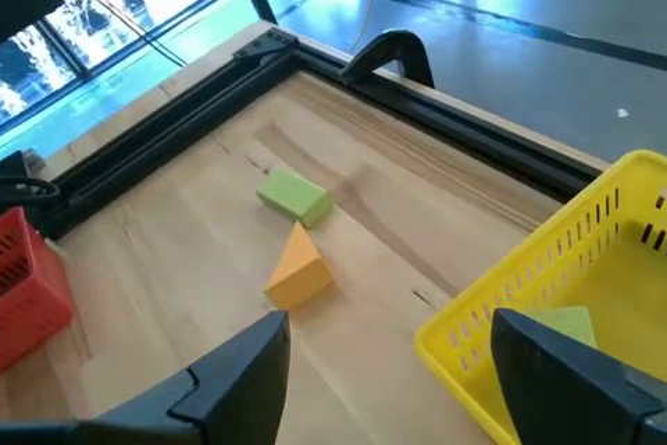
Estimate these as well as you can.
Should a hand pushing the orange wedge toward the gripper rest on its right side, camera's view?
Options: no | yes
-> no
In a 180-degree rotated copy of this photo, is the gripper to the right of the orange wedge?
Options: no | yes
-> no
